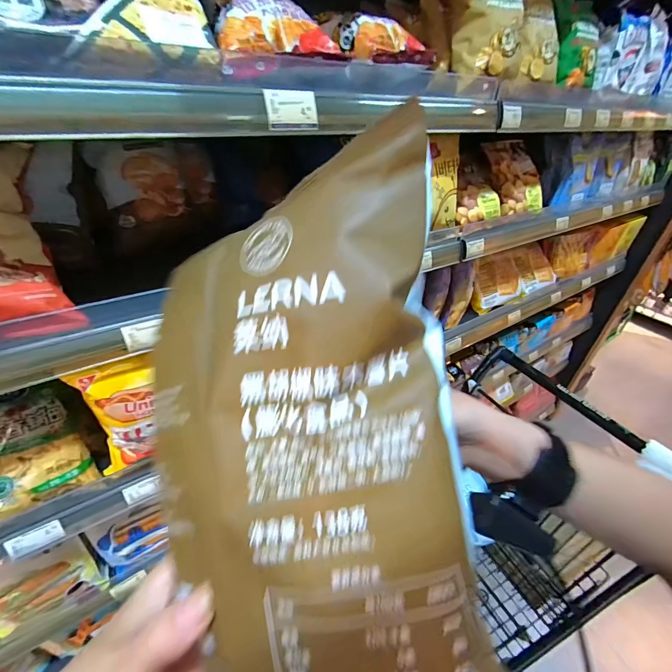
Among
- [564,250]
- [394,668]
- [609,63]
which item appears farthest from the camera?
[564,250]

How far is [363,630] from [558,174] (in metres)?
1.161

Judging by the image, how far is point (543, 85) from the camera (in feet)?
2.105

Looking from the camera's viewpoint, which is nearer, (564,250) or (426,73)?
(426,73)

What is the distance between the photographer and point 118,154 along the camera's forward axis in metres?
0.530

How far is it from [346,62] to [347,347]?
1.556 ft

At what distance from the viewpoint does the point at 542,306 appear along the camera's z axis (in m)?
1.204

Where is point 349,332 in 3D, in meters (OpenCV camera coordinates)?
(0.005, -0.001, 0.133)

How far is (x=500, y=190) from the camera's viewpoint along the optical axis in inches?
33.29

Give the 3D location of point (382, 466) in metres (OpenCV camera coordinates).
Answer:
(0.017, 0.048, 0.126)

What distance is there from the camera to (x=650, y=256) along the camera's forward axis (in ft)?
4.815

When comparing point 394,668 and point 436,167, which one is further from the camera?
point 436,167

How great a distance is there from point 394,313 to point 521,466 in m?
0.218

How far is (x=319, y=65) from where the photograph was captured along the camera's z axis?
1.453 feet

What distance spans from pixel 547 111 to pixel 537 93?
57 millimetres

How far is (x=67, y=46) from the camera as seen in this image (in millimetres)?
302

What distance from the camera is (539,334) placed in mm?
1356

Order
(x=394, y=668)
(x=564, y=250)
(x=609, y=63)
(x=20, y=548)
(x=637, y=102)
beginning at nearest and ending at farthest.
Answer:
1. (x=394, y=668)
2. (x=20, y=548)
3. (x=609, y=63)
4. (x=637, y=102)
5. (x=564, y=250)

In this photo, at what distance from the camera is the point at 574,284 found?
50.73 inches

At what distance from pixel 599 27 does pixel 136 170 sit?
3.220ft

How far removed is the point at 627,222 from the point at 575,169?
1.785 ft

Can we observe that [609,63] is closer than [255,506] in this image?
No

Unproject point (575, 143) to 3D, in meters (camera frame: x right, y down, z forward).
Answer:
(0.634, -0.509, 0.908)
